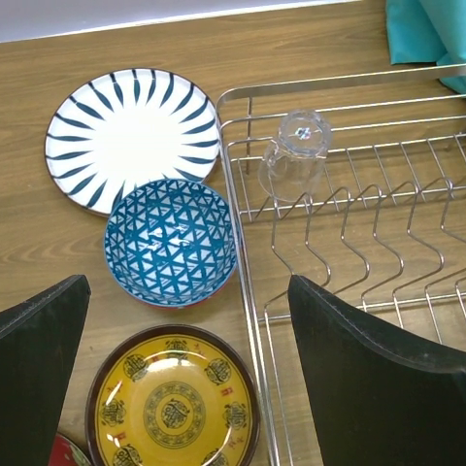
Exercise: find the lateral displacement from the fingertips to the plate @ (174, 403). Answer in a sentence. The off-center distance of the plate @ (174, 403) from the gripper centerline is 2.0 centimetres to the left.
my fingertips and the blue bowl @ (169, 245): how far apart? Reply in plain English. Straight-line range from the fingertips to the blue bowl: 22.9 centimetres.
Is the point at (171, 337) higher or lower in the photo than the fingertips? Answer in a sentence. The point at (171, 337) is lower in the photo.
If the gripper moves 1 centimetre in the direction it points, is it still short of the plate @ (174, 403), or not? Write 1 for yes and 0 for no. 1
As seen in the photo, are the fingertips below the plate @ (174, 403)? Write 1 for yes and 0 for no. 0.
